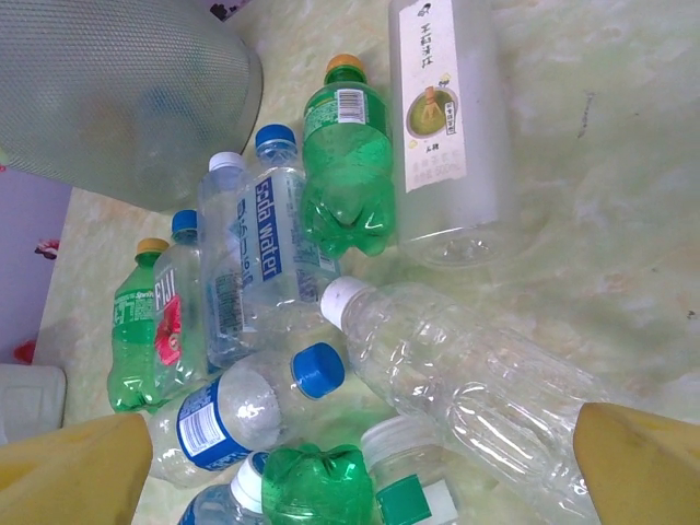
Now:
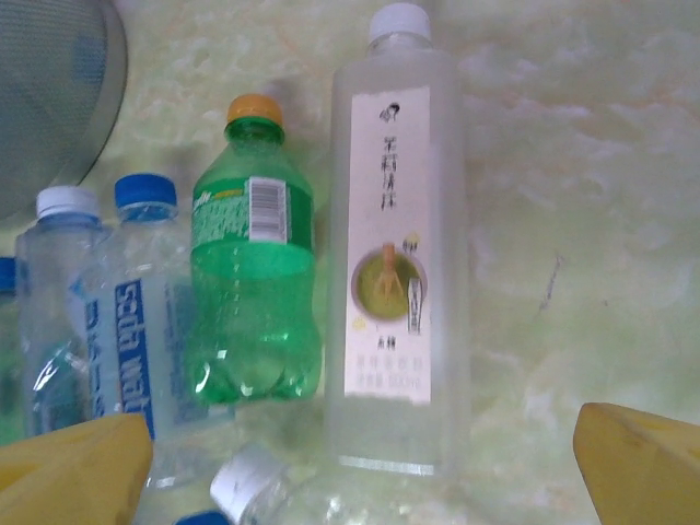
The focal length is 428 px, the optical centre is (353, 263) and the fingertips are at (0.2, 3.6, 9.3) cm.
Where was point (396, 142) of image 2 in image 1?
[430, 25]
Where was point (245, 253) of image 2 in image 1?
[336, 131]
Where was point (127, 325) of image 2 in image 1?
[263, 205]
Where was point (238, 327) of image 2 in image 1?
[334, 177]
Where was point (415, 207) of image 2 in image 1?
[446, 58]
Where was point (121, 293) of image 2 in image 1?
[259, 188]
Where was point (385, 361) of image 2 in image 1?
[432, 160]
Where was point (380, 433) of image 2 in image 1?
[433, 209]
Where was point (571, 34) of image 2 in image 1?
out of view
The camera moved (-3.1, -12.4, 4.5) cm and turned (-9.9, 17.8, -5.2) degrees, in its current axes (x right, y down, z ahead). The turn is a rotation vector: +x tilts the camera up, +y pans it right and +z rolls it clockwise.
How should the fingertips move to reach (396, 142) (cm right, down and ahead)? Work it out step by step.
Same point in image 1: (430, 25)
Lens distortion: small
Corrected for the turn = (430, 25) rotated by (9.9, -17.8, 5.2) degrees = (324, -75)
Disparity in y = -75 - 142 = -217 px
Pixels from centre = -75 - 263 = -338 px
Depth = (focal length * move down - pixels from centre * move ahead) / disparity = (428 * (-12.4) - (-338) * 4.5) / (-217) = (-5307.2 - (-1521)) / (-217) = -3786.2 / (-217) = 17.4 cm
Right of the camera = (x - centre x) * depth / focal length = (396 - 353) * 17.4 / 428 = 1.7 cm
Down from the camera = (y - centre y) * depth / focal length = (142 - 263) * 17.4 / 428 = -4.9 cm
From the fingertips = (right, down, depth) - fingertips = (1.7, -4.9, 17.4) - (0.2, 3.6, 9.3) = (1.5, -8.5, 8.1) cm
Between the fingers? no
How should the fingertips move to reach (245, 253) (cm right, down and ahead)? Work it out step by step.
Same point in image 1: (336, 131)
Lens distortion: small
Corrected for the turn = (336, 131) rotated by (9.9, -17.8, 5.2) degrees = (208, 25)
Disparity in y = 25 - 253 = -228 px
Pixels from centre = 25 - 263 = -238 px
Depth = (focal length * move down - pixels from centre * move ahead) / disparity = (428 * (-12.4) - (-238) * 4.5) / (-228) = (-5307.2 - (-1071)) / (-228) = -4236.2 / (-228) = 18.6 cm
Right of the camera = (x - centre x) * depth / focal length = (245 - 353) * 18.6 / 428 = -4.7 cm
Down from the camera = (y - centre y) * depth / focal length = (253 - 263) * 18.6 / 428 = -0.4 cm
From the fingertips = (right, down, depth) - fingertips = (-4.7, -0.4, 18.6) - (0.2, 3.6, 9.3) = (-4.9, -4.0, 9.3) cm
Between the fingers? no
